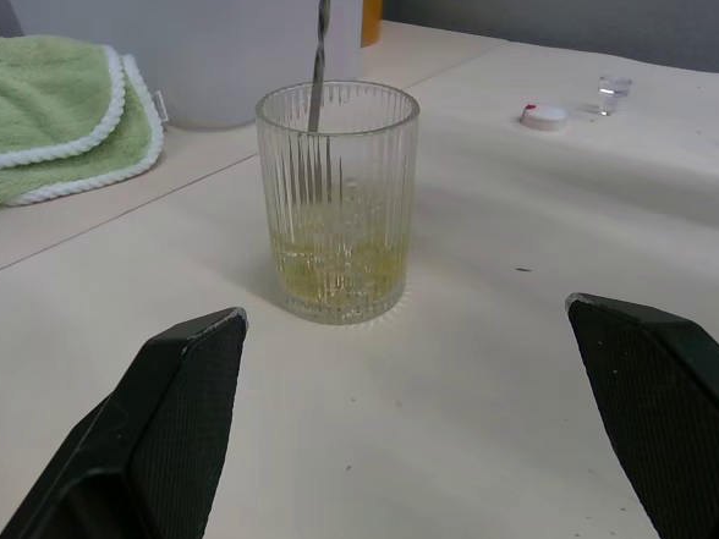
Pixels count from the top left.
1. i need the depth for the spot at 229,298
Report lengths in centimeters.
Roughly 24.6 centimeters.
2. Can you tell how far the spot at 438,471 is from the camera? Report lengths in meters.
It's 0.171 meters away.
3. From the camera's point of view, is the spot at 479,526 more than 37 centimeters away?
no
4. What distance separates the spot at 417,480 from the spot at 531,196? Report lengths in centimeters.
I get 22.7 centimeters.
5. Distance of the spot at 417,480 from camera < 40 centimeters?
yes
